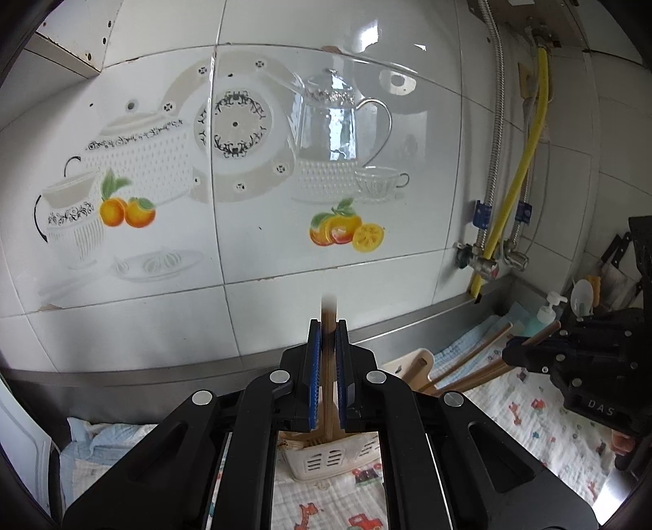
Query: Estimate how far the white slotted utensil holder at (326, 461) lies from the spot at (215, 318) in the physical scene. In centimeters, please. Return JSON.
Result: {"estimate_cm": 20.4}
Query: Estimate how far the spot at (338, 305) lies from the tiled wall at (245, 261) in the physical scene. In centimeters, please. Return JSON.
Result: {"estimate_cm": 13.9}
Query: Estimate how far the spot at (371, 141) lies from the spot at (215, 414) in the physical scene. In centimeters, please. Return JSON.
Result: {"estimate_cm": 27.9}
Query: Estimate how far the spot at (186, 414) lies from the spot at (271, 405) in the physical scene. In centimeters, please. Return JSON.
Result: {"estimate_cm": 2.5}
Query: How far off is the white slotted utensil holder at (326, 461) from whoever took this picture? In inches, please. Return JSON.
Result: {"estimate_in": 8.1}
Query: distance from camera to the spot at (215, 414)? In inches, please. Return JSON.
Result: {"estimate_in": 2.3}
